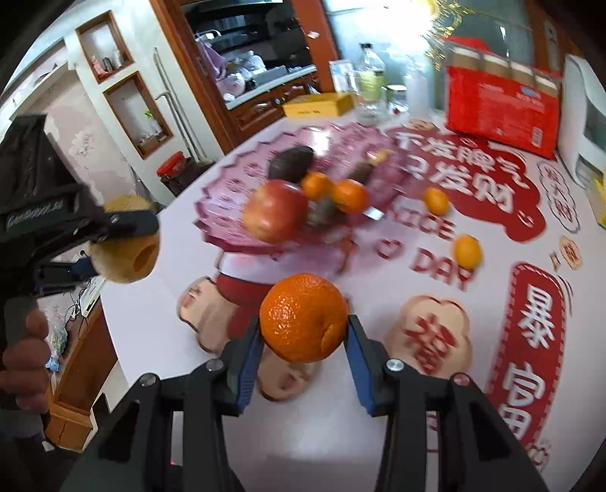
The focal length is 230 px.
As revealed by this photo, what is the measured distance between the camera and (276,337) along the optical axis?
0.098m

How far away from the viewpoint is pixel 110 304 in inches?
13.06

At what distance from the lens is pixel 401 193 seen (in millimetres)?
192

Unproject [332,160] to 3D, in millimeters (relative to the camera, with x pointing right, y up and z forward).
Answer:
(45, 159, 341)

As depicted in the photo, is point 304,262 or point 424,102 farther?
point 424,102

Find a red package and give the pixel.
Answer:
(500,110)

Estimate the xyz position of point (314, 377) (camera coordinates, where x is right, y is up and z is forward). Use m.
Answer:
(0.009, -0.103, 0.186)

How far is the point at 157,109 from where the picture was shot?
3.593 ft

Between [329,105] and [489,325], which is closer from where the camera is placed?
[489,325]

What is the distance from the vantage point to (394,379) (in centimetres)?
6.6

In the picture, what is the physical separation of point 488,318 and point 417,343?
8.0cm

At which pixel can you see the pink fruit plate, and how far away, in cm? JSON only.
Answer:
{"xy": [227, 189], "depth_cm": 32.3}

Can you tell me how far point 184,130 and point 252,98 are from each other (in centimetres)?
49.5

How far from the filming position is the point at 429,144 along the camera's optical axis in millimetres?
356

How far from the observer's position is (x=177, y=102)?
3.404ft

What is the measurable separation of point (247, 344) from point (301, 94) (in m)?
1.982

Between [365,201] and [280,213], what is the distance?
0.304 feet

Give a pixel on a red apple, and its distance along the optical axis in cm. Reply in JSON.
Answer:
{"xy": [275, 214], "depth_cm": 21.1}

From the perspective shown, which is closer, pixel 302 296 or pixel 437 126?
pixel 302 296

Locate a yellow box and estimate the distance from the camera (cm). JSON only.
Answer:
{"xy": [318, 106], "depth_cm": 52.8}

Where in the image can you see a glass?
(371, 83)

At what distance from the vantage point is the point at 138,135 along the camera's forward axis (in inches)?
44.00

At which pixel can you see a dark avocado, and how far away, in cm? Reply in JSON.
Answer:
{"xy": [290, 163], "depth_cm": 30.5}
